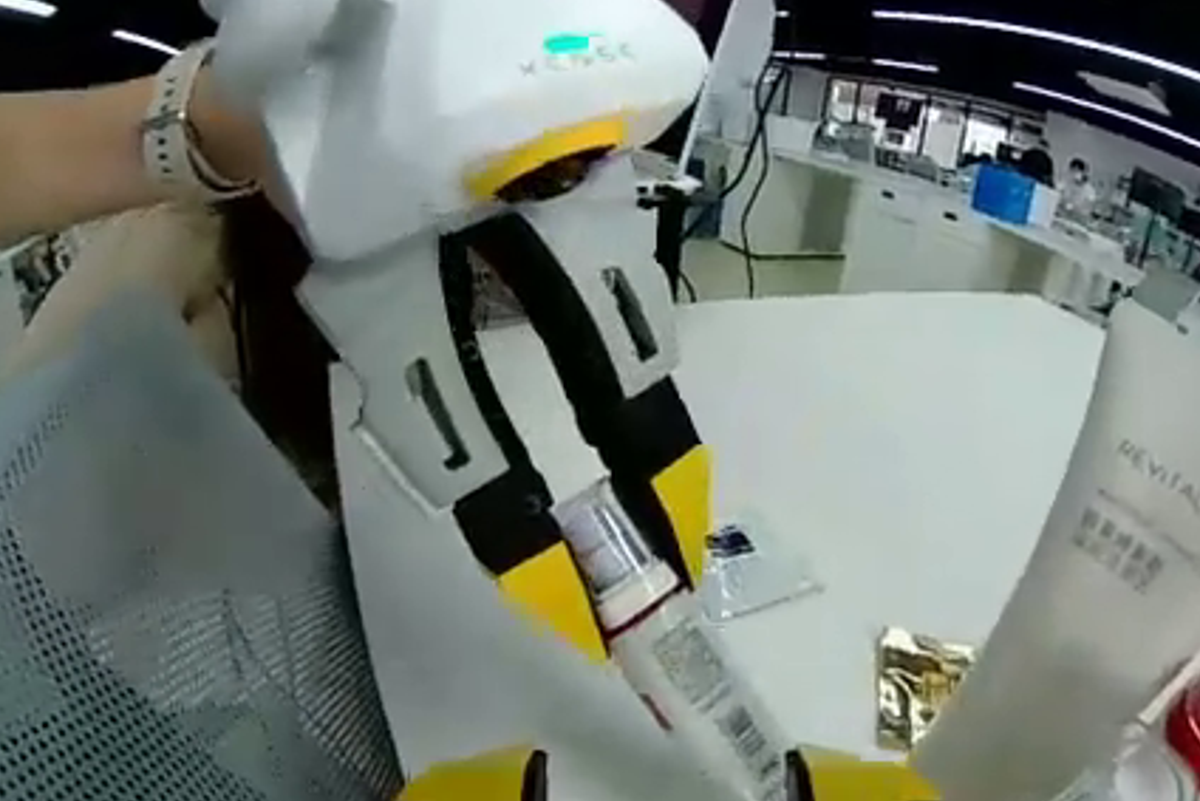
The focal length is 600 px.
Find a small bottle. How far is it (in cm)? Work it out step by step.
Pixel: (663, 643)
Endpoints: (629, 683), (712, 630)
Apparent size = √((712 − 629)² + (683 − 630)²) = 98 px
Physical size ≈ 2.9 cm
Depth = focal length × physical size ÷ apparent size = 600 × 2.9 ÷ 98 = 17.8 cm
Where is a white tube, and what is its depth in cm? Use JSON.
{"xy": [1096, 658], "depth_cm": 10.5}
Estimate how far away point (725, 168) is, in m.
3.308
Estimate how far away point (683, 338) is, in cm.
52.1
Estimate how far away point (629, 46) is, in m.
0.066
